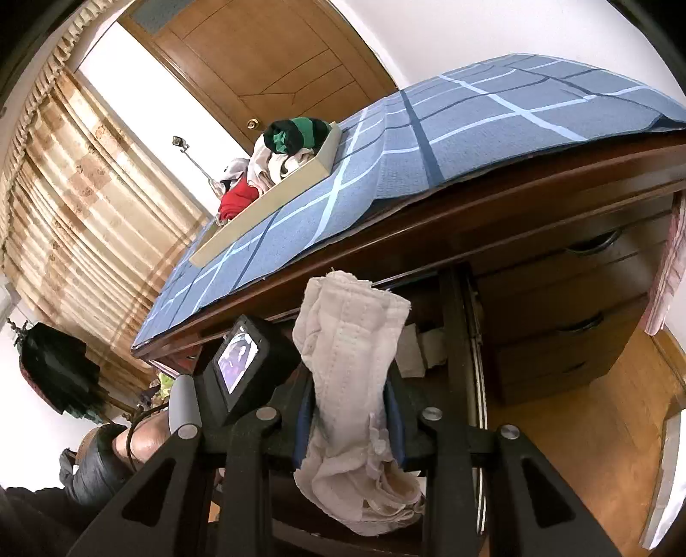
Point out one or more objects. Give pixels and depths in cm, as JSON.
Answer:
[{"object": "blue checked cloth", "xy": [471, 128], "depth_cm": 17.8}]

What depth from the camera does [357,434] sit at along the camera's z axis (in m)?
0.086

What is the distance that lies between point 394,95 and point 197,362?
27.79 inches

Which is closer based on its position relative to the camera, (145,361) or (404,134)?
(404,134)

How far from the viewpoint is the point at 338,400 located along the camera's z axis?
0.294ft

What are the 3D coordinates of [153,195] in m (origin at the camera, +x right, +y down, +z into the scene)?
(-1.089, -0.569, 1.120)

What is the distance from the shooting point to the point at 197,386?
0.184 m

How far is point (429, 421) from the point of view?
0.072m

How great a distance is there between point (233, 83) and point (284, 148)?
1.237 metres

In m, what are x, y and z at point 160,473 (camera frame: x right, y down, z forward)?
(-0.051, 0.048, 0.046)

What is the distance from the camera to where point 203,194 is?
1.347 meters

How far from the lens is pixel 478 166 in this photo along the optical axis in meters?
0.135

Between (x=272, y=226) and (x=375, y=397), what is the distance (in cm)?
26.9

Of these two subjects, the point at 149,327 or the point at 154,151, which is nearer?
the point at 149,327

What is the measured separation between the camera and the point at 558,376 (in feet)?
1.360

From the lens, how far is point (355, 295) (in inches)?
3.88

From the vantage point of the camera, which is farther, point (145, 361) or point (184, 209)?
point (184, 209)

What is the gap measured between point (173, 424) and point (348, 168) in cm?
30.3
